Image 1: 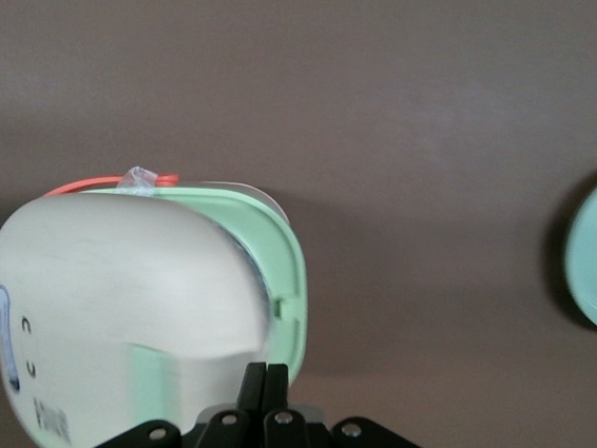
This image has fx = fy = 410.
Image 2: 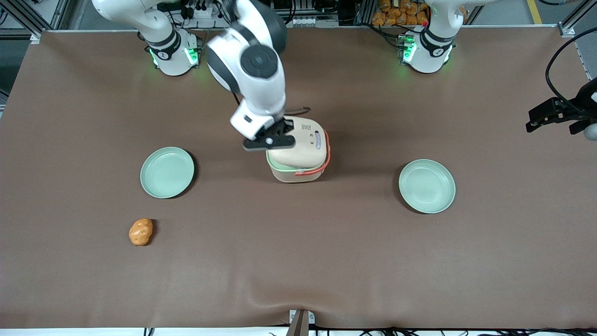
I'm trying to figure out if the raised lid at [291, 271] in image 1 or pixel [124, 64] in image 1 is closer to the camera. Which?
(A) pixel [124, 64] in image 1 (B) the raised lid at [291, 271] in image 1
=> B
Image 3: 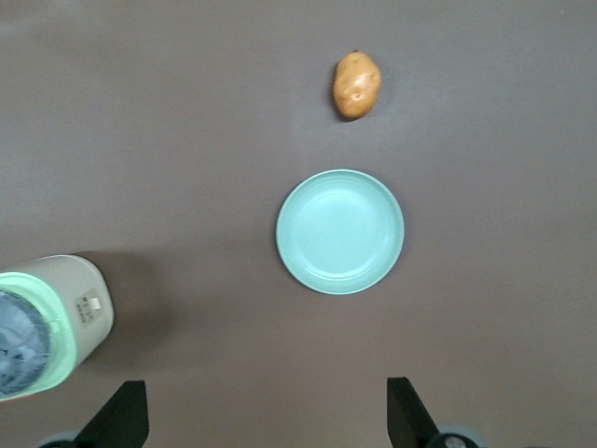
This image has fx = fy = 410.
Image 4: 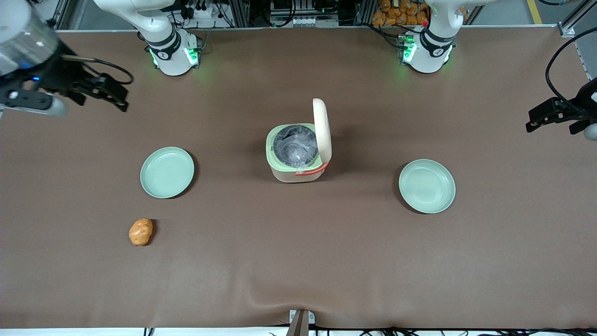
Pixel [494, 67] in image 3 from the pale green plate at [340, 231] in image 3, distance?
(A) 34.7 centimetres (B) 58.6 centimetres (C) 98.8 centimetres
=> A
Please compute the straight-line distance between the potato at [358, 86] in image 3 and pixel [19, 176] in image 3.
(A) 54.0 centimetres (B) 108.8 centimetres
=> A
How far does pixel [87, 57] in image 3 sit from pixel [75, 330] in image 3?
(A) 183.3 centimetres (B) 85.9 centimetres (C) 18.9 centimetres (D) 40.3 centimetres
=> D
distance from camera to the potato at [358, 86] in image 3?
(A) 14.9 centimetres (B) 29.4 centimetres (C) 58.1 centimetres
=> C
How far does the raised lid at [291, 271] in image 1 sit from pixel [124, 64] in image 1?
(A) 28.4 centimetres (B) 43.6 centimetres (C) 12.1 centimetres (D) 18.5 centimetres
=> A
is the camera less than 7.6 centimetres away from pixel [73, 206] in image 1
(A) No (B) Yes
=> A
